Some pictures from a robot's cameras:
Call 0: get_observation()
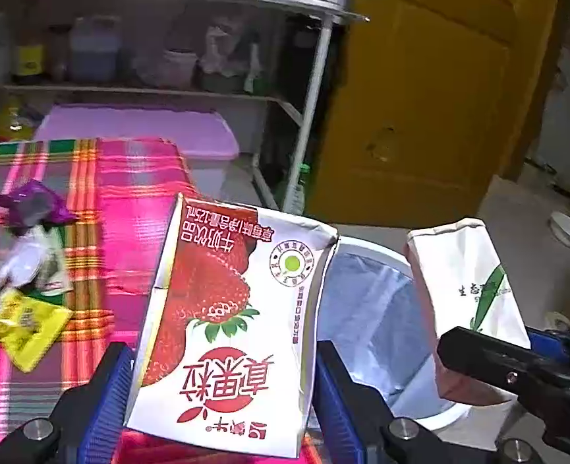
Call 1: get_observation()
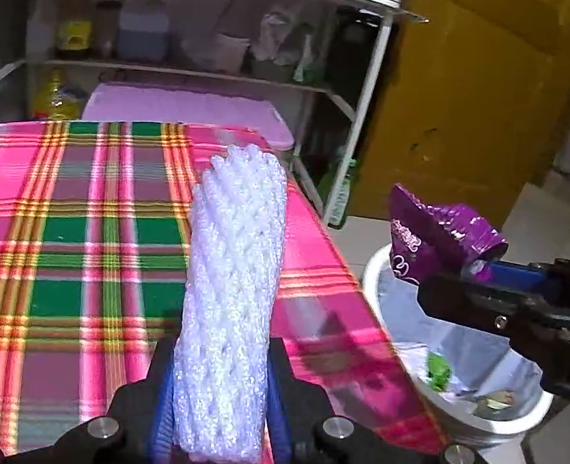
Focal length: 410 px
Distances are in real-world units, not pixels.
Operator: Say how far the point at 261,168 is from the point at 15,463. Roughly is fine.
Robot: About 5 in, straight-line.
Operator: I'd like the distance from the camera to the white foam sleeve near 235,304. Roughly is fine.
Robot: The white foam sleeve near 235,304 sits about 4 in away.
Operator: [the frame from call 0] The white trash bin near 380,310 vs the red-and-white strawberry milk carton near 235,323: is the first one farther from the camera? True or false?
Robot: true
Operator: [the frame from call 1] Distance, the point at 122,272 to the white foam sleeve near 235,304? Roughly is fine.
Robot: Just about 7 in.
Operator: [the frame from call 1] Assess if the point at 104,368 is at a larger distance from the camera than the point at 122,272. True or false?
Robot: false
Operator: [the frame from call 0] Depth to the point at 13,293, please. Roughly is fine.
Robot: I'd say 8 in.
